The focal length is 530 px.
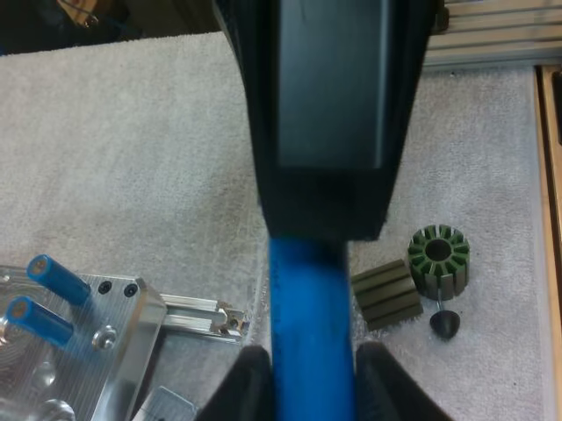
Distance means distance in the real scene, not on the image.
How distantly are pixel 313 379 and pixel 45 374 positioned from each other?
0.312 meters

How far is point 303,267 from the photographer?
123 mm

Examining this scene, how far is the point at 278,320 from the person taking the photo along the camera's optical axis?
124mm

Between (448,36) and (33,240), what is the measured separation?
1.419ft

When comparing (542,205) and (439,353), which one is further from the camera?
(542,205)

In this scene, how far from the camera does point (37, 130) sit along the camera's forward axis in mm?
598

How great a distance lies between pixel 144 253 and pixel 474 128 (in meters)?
0.303

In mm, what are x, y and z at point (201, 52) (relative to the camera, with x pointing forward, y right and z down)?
(593, -100, -186)

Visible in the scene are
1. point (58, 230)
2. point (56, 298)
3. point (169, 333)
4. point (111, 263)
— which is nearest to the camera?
point (56, 298)

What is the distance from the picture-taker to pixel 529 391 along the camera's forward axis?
339 millimetres

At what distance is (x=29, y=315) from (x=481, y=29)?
1.428 feet

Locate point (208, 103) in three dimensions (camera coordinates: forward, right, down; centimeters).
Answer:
(55.0, -8.6, -12.0)

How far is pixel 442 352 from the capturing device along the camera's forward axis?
36.5 centimetres

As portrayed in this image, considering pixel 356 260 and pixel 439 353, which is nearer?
pixel 439 353

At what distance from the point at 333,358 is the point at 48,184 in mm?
503

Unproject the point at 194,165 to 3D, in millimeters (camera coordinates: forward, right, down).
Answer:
(511, -93, -53)

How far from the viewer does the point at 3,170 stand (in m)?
0.578

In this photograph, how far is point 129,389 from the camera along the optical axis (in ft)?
1.226

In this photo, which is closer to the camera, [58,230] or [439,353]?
[439,353]

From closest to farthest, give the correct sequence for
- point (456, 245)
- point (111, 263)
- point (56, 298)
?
point (456, 245) < point (56, 298) < point (111, 263)

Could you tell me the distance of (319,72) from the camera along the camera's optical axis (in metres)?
0.085

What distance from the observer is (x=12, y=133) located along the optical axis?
23.86 inches

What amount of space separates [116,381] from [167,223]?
0.163m
